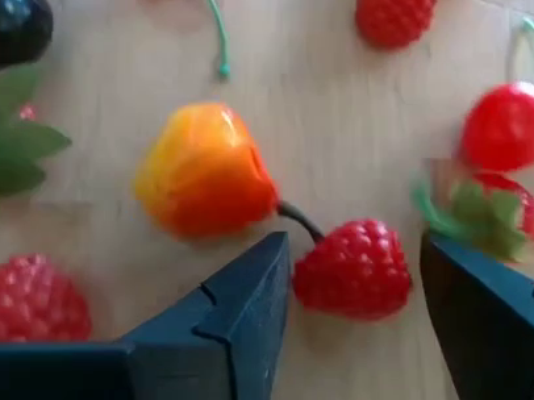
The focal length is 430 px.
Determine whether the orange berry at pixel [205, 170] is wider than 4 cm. No
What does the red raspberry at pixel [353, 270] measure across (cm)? 2.8
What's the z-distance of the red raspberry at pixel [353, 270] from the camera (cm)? 10.0
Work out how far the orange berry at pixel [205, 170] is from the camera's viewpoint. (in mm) 89
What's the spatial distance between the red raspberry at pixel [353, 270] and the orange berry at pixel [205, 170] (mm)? 40
